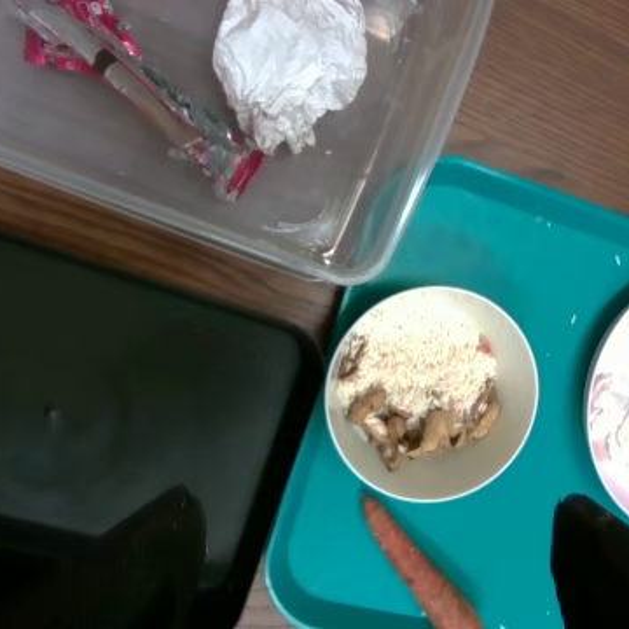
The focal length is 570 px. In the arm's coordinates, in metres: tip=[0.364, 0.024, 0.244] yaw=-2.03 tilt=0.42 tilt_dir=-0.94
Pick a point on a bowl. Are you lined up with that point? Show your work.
Bowl: pixel (446, 474)
Going straight down, the gripper lands at: (294, 338)
Gap right in the image: about 0.085 m
Gap up in the image: about -0.077 m
Image right, in the arm's axes = (cos(yaw), sin(yaw)) = (cos(-2.03), sin(-2.03)) = (-0.443, -0.896)
Image up, in the arm's axes = (-sin(yaw), cos(yaw)) = (0.896, -0.443)
Move = gap right * image right + gap up * image up = 0.085 * (-0.443, -0.896) + (-0.077) * (0.896, -0.443) = (-0.107, -0.042) m
New position = tip + move = (0.364, 0.024) + (-0.107, -0.042) = (0.257, -0.018) m
Distance to move = sqrt((-0.107)^2 + (-0.042)^2) = 0.115 m
Lined up (within 0.02 m)? 0.115 >= 0.02, so no
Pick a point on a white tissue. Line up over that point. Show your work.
White tissue: pixel (292, 42)
Going straight down, the gripper lands at: (294, 338)
Gap right in the image: about -0.004 m
Gap up in the image: about 0.152 m
Image right, in the arm's axes = (cos(yaw), sin(yaw)) = (cos(-2.03), sin(-2.03)) = (-0.443, -0.896)
Image up, in the arm's axes = (-sin(yaw), cos(yaw)) = (0.896, -0.443)
Move = gap right * image right + gap up * image up = -0.004 * (-0.443, -0.896) + 0.152 * (0.896, -0.443) = (0.138, -0.064) m
New position = tip + move = (0.364, 0.024) + (0.138, -0.064) = (0.502, -0.040) m
Distance to move = sqrt(0.138^2 + (-0.064)^2) = 0.152 m
Already lined up (within 0.02 m)? 0.152 >= 0.02, so no
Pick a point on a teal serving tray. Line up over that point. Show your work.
Teal serving tray: pixel (505, 238)
Going straight down, the gripper lands at: (294, 338)
Gap right in the image: about 0.130 m
Gap up in the image: about 0.061 m
Image right, in the arm's axes = (cos(yaw), sin(yaw)) = (cos(-2.03), sin(-2.03)) = (-0.443, -0.896)
Image up, in the arm's axes = (-sin(yaw), cos(yaw)) = (0.896, -0.443)
Move = gap right * image right + gap up * image up = 0.130 * (-0.443, -0.896) + 0.061 * (0.896, -0.443) = (-0.003, -0.144) m
New position = tip + move = (0.364, 0.024) + (-0.003, -0.144) = (0.361, -0.120) m
Distance to move = sqrt((-0.003)^2 + (-0.144)^2) = 0.144 m
Already lined up (within 0.02 m)? 0.144 >= 0.02, so no
